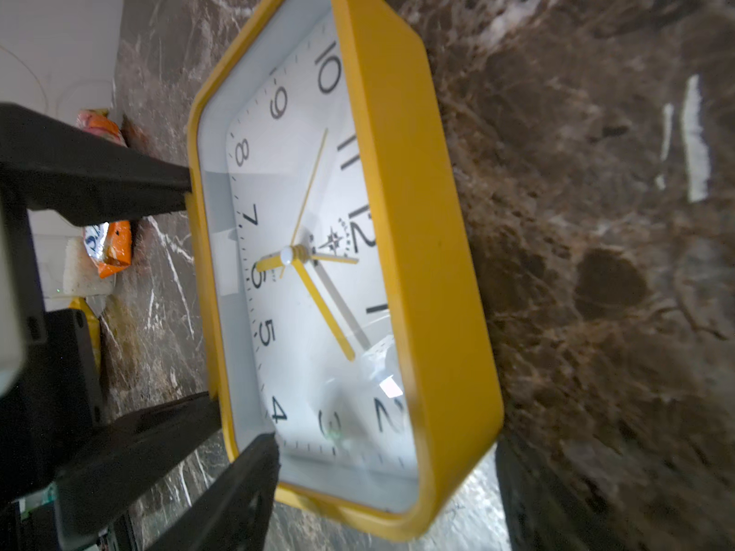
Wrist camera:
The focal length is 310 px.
[request] Which would the camera see as farther away: the spot at column 712, row 205 or the spot at column 445, row 24?
[reply] The spot at column 445, row 24
[request] is the spot at column 183, row 84 behind the spot at column 72, row 261 depth-wise
True or false?
[reply] False
[request] How far do you reckon the spot at column 245, row 396 is from the spot at column 445, row 24?
[reply] 149 mm
[request] Which is farther away in this picture, the spot at column 124, row 398 or the spot at column 245, row 396?
[reply] The spot at column 124, row 398
[request] What is the Euclidean distance between the spot at column 72, row 261 and the spot at column 239, row 138?
[reply] 346 mm
[request] How much distance separates the camera from the spot at column 239, row 138?
[reply] 132 mm
[request] how far away is the spot at column 183, row 84 from the spot at column 124, row 398
[reply] 326 mm
